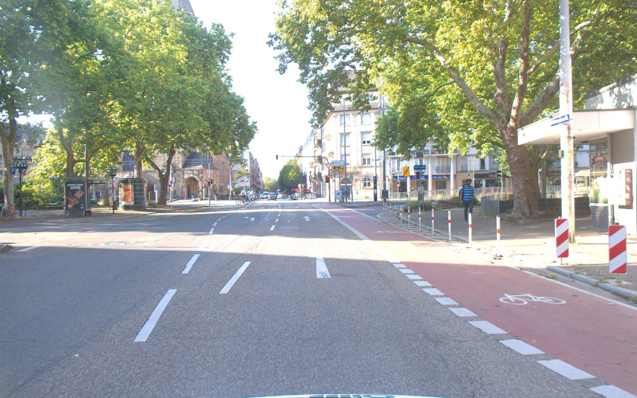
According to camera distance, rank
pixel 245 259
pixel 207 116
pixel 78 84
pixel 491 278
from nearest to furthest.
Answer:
pixel 491 278 → pixel 245 259 → pixel 78 84 → pixel 207 116

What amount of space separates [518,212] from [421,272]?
42.8 ft

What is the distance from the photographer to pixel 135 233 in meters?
18.8

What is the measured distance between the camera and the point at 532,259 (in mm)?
11576

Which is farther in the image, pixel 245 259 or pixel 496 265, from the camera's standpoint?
pixel 245 259

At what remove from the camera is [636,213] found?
15602mm

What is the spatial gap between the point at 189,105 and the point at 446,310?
39.3 m

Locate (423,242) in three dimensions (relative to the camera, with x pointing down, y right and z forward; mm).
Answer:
(1303, 2890, 15537)

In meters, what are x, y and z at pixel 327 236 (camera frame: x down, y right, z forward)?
(1.27, 0.12, 17.53)

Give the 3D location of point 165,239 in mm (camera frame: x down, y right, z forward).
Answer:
(1304, -4983, 16848)

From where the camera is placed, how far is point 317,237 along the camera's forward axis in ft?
56.4

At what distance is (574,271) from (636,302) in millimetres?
2439

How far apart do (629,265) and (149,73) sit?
131 ft

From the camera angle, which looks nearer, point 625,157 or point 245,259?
point 245,259

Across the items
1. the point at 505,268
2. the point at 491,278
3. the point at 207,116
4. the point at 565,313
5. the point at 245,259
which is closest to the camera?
the point at 565,313

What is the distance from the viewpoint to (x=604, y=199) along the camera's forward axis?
57.7 feet

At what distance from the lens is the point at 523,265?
1096 centimetres

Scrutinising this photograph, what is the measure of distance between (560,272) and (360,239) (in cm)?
721

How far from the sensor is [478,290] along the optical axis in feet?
27.2

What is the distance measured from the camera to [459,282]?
29.3ft

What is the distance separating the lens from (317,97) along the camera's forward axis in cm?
2683

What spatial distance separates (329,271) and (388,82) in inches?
1499
